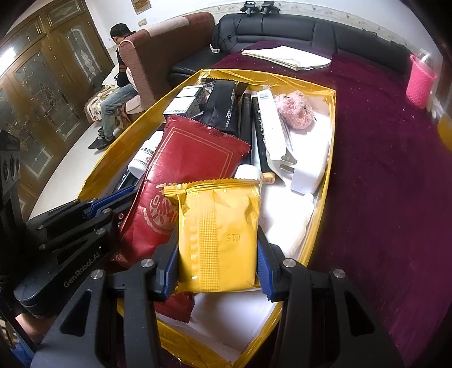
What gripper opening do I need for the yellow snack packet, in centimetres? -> 4.6 centimeters
